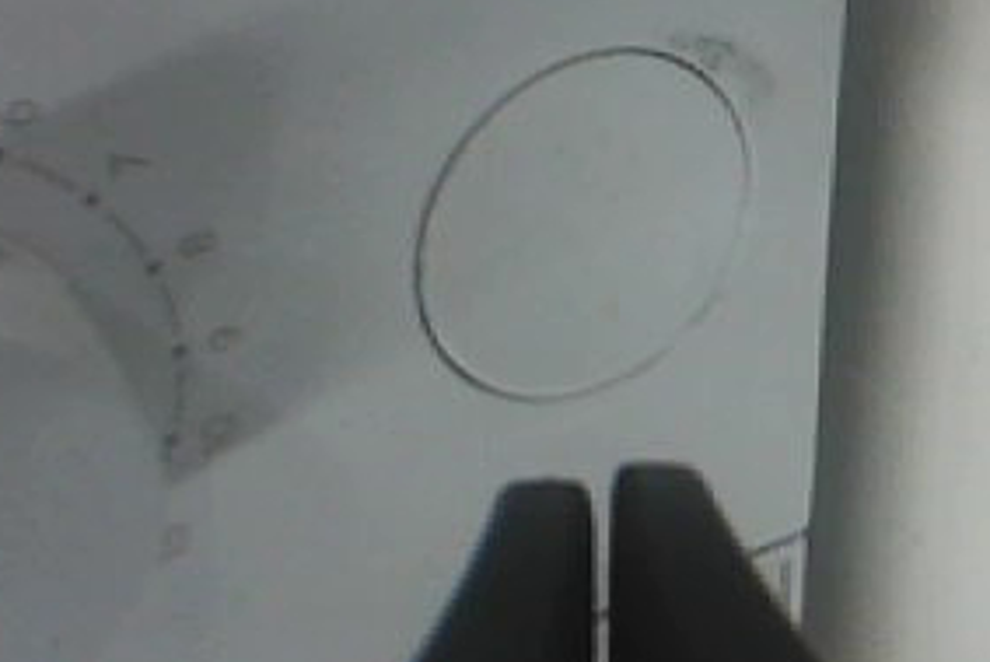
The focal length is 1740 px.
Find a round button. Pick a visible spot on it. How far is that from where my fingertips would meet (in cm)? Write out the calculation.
Where the fingertips would meet: pixel (569, 601), depth ≈ 12.0 cm
Round button: pixel (582, 222), depth ≈ 15.2 cm
Forward = object depth - fingertip depth = 15.2 - 12.0 = 3.2 cm
Right of the fingertips ≈ 0.1 cm
Down from the fingertips ≈ -2.5 cm
Straight-line distance = sqrt(forward^2 + right^2 + down^2) = sqrt(3.2^2 + 0.1^2 + (-2.5)^2) = 4.1 cm
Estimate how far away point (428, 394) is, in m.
0.152
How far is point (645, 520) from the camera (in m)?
0.111
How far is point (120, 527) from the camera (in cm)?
12.7
